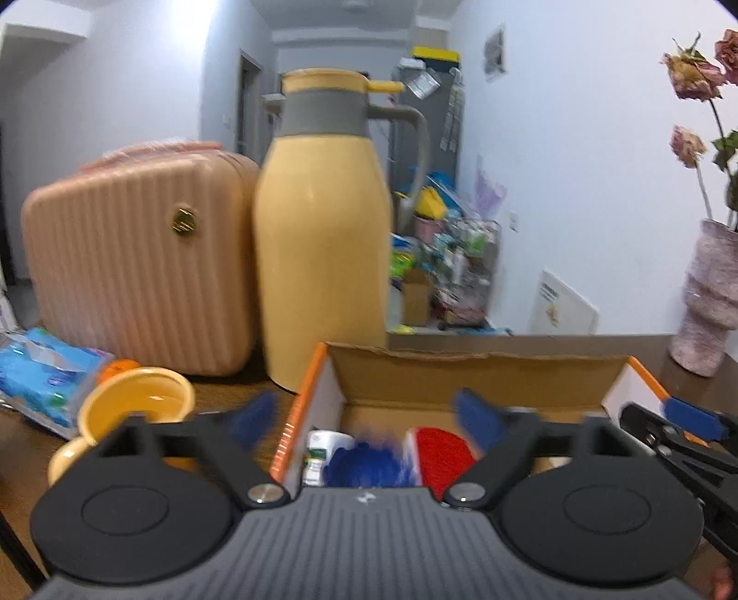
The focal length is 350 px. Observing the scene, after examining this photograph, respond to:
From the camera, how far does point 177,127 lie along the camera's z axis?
6.607 feet

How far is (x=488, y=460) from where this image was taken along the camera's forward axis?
0.072 meters

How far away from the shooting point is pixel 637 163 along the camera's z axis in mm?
715

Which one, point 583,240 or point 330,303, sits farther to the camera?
point 583,240

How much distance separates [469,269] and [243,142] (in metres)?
2.879

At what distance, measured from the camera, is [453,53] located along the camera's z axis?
2.337 m

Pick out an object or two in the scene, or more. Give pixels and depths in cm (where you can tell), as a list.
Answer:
- blue tissue pack (42, 374)
- pink ribbed case (139, 259): 27.9 cm
- open cardboard box (461, 358): 30.5 cm
- small white bottle (318, 455): 19.5 cm
- tall yellow thermos jug (323, 231): 28.8 cm

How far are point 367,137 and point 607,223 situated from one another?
39.49 inches

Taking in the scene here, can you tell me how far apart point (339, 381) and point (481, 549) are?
284 millimetres

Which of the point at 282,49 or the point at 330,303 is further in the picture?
the point at 282,49

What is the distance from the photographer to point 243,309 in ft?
1.062

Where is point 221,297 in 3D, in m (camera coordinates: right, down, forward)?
(-0.137, -0.010, 0.304)

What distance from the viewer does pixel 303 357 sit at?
0.332m

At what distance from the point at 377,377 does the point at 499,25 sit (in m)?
2.274

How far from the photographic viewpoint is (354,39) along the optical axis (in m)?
3.368

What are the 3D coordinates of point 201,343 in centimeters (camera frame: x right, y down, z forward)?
(-16.9, 3.6, 32.2)

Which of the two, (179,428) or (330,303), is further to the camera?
(330,303)

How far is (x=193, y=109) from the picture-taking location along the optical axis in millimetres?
1974
